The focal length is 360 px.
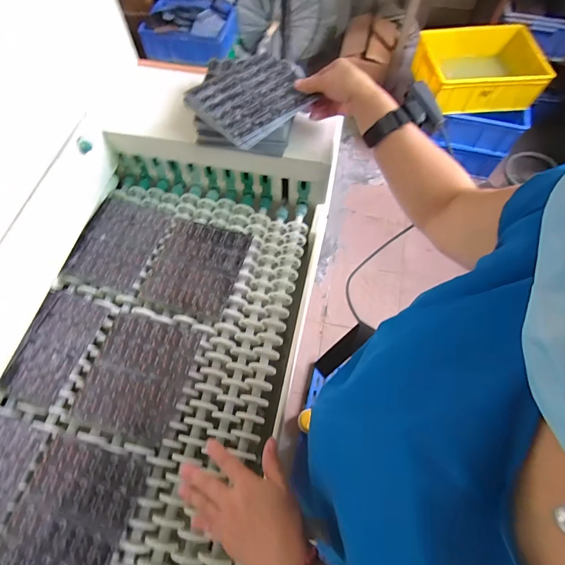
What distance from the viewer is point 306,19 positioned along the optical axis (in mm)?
2062

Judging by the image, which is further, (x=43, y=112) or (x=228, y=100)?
(x=43, y=112)

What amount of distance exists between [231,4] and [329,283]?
1.81 meters

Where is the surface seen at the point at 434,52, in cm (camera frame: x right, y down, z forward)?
(69.5, -105.8, 168.7)

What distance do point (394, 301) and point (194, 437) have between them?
139.5 cm

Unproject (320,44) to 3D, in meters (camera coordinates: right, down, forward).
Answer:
(0.230, -1.470, 2.255)

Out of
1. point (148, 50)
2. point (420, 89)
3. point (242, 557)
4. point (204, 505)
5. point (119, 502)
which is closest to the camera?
point (242, 557)

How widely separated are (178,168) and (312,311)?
105.4 cm

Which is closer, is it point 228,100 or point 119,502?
point 119,502

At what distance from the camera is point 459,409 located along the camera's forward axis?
0.702ft

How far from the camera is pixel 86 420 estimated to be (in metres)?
0.51

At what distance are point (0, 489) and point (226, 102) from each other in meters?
0.63

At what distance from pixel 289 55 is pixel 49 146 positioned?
1891 millimetres

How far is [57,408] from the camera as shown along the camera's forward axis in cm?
52.2

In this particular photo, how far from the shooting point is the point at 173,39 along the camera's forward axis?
205.4cm

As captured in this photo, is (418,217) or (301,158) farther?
(301,158)

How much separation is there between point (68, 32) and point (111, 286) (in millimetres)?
453

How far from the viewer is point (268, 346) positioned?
0.56 metres

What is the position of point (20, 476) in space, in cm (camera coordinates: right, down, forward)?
(-35.1, 25.9, 48.1)

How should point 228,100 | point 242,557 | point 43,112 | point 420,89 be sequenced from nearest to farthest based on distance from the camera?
point 242,557, point 420,89, point 228,100, point 43,112

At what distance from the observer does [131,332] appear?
0.56 metres

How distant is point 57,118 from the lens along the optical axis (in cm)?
68.7

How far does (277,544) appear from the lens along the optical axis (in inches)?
13.25
